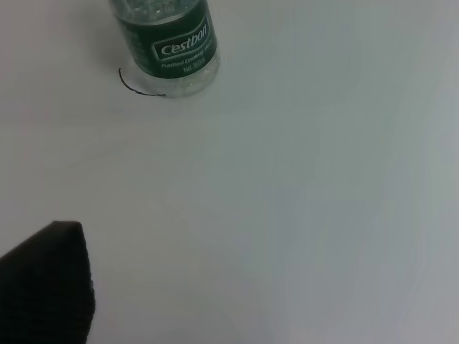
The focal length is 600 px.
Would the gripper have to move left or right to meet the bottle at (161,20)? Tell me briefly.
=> Confirmed: left.
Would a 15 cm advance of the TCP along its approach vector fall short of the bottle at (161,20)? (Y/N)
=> Y
